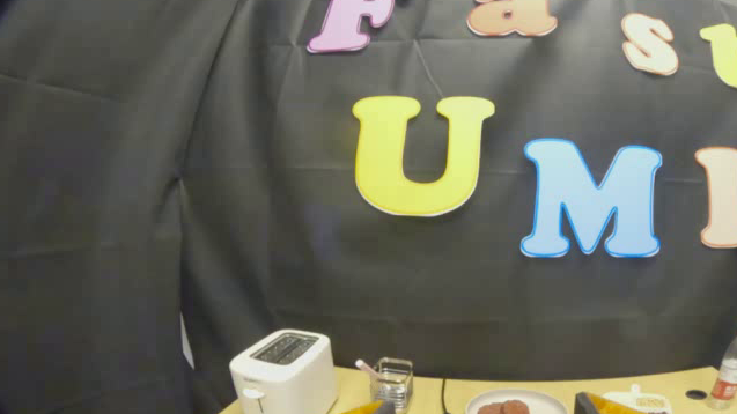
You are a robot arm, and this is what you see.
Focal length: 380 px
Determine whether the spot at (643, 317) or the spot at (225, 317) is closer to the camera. The spot at (643, 317).
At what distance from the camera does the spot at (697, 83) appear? ~69.0 centimetres.
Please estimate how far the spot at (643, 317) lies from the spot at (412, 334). ~62.2 centimetres.
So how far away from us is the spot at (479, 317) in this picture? ~84.9 centimetres.
